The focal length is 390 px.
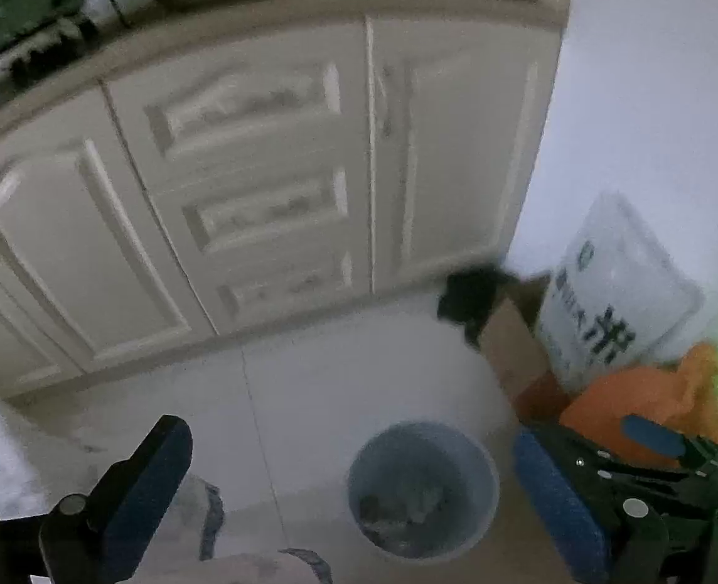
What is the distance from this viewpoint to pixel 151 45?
15.61 inches

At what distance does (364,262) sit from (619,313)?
531 mm

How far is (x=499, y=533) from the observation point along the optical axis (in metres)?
0.659

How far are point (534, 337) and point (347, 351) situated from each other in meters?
0.433

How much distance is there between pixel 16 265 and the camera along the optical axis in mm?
516

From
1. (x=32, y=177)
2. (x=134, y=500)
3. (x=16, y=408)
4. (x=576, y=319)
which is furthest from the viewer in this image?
(x=16, y=408)

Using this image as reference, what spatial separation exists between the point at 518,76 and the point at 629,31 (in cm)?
25.1

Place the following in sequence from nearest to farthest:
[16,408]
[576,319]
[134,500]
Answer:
1. [134,500]
2. [576,319]
3. [16,408]

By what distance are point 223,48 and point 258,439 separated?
745 millimetres

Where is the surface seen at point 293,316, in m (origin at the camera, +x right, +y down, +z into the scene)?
(-0.166, 0.062, 1.010)

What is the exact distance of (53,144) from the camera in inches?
16.56

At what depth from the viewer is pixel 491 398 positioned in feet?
2.792

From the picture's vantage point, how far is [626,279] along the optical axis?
0.521 metres

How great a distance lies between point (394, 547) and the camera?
0.594 m

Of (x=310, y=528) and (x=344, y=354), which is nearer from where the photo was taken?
(x=310, y=528)

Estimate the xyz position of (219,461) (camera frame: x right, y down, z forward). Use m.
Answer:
(-0.304, 0.365, 0.780)

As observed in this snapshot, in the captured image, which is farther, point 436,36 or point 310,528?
point 310,528

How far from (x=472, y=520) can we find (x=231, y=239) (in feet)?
2.059

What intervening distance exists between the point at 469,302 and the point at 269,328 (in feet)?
1.638

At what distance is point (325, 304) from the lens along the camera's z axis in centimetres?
93.0

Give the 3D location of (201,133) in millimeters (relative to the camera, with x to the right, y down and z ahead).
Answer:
(-230, -236, 527)

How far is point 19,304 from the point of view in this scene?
567 mm

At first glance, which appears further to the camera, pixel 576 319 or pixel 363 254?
pixel 363 254
